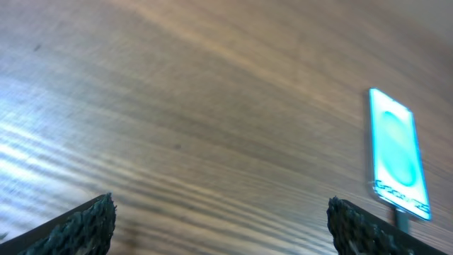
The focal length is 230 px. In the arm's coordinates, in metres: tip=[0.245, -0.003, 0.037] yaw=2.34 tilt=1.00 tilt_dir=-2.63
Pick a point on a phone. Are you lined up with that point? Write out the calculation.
Phone: pixel (400, 184)
Going straight down, the gripper lands at: (192, 222)
Gap right in the picture ≈ 0.202 m
Gap up in the picture ≈ 0.042 m
Picture right, in the arm's axes = (cos(yaw), sin(yaw)) = (cos(2.34), sin(2.34)) = (-0.696, 0.718)
Picture up, in the arm's axes = (-sin(yaw), cos(yaw)) = (-0.718, -0.696)
Move = gap right × picture right + gap up × picture up = 0.202 × (-0.696, 0.718) + 0.042 × (-0.718, -0.696) = (-0.171, 0.116) m
New position = tip + move = (0.245, -0.003) + (-0.171, 0.116) = (0.074, 0.113) m
Length of the move = √((-0.171)² + 0.116²) = 0.207 m
Lined up (within 0.02 m)? 0.207 ≥ 0.02, so no
